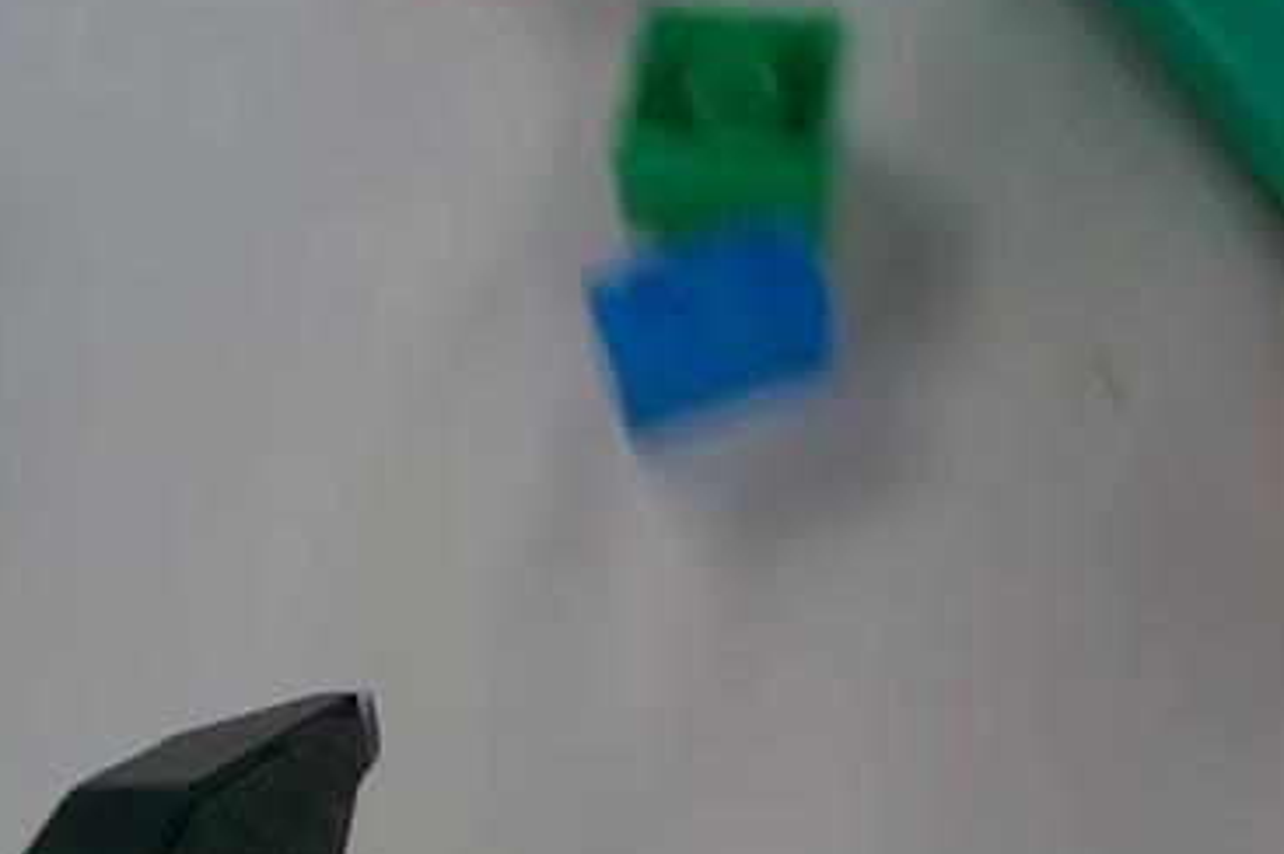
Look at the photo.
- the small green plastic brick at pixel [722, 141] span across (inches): 1.3
